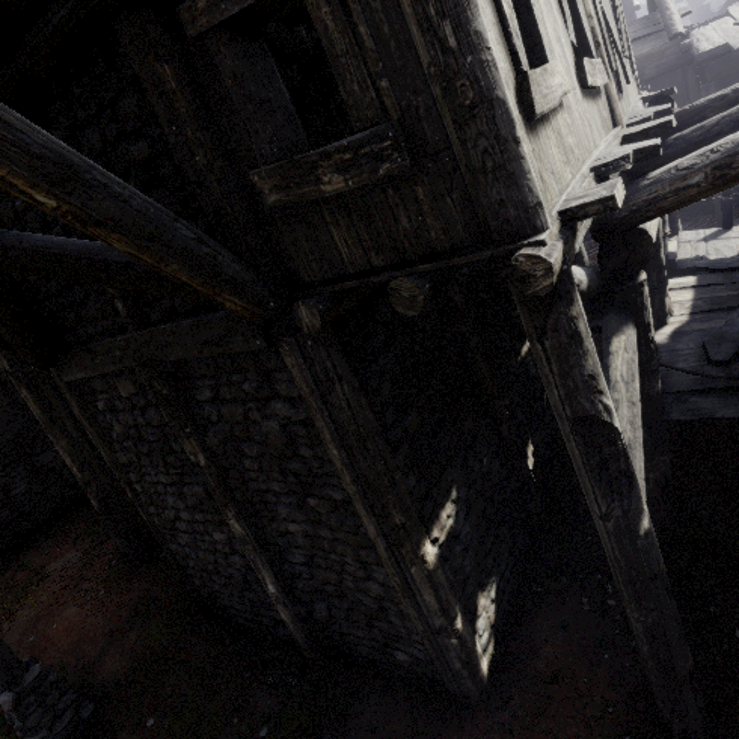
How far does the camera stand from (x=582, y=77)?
4800 mm

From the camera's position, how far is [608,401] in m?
3.45

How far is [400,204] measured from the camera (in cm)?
343

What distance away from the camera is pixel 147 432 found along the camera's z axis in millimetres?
6983

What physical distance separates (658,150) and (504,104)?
242cm

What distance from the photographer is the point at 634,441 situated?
13.6 feet

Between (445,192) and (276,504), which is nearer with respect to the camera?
(445,192)

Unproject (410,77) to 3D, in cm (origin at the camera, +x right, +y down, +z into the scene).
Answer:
(27, -187, 292)

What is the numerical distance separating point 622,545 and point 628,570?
0.27 m

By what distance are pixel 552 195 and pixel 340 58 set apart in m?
1.79

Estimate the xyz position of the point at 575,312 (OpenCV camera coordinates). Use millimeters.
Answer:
(1431, -400, 3222)

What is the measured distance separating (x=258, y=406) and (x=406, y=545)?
6.92 feet

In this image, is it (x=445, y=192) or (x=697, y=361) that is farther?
(x=697, y=361)

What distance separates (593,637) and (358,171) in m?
6.12

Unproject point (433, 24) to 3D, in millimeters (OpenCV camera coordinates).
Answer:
(380, -2044, 2672)

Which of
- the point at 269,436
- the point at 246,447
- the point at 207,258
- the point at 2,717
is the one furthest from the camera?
the point at 2,717

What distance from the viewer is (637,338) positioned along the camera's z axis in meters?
5.00

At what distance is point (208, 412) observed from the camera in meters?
5.82

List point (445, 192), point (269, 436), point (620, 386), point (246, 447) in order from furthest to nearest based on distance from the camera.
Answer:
point (246, 447), point (269, 436), point (620, 386), point (445, 192)

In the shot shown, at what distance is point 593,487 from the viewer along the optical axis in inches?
148

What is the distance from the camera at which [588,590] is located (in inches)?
258

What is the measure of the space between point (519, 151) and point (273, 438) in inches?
148

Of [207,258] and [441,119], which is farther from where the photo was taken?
[207,258]
